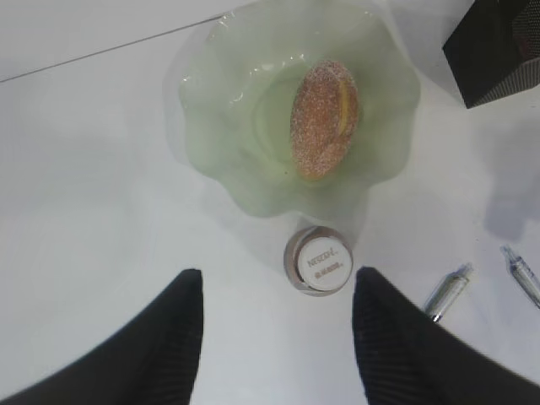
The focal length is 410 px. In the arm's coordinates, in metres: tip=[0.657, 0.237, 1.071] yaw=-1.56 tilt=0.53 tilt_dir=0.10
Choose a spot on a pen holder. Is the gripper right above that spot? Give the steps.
Pen holder: pixel (492, 51)
Spot straight below the gripper: (287, 272)
Gap right in the picture ≈ 0.171 m
Gap up in the picture ≈ 0.182 m
Picture right, in the arm's axes = (cos(yaw), sin(yaw)) = (cos(-1.56), sin(-1.56)) = (0.011, -1.000)
Picture up, in the arm's axes = (-sin(yaw), cos(yaw)) = (1.000, 0.011)
Move = gap right × picture right + gap up × picture up = 0.171 × (0.011, -1.000) + 0.182 × (1.000, 0.011) = (0.184, -0.169) m
Target = tip + move = (0.657, 0.237) + (0.184, -0.169) = (0.841, 0.068) m
Distance to move = √(0.184² + (-0.169)²) = 0.250 m
Lined up (within 0.02 m)? 0.250 ≥ 0.02, so no
